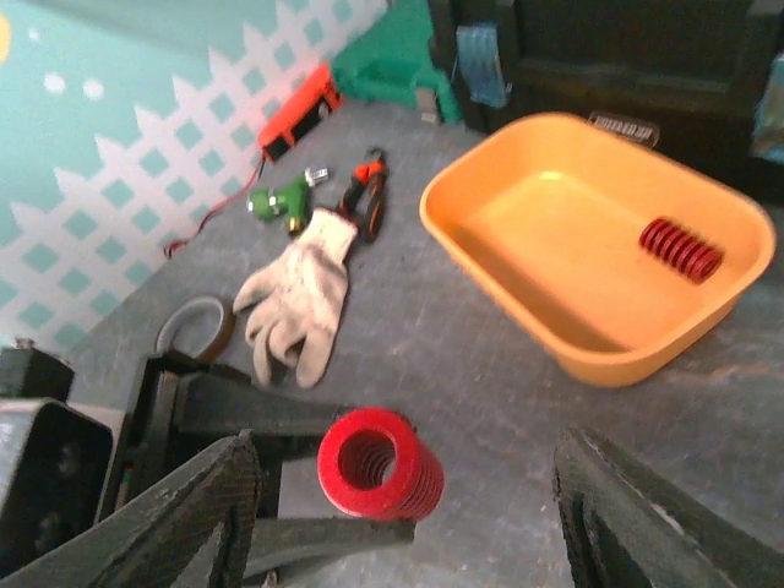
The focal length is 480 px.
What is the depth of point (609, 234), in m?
0.406
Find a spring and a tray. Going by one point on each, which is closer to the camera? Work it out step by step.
Spring: pixel (681, 250), depth ~ 35.4 cm
Tray: pixel (543, 211), depth ~ 44.7 cm
Compare the depths: 35.4 < 44.7
Closer to the camera: spring
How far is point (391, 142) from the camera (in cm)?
60.1
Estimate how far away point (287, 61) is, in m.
0.682
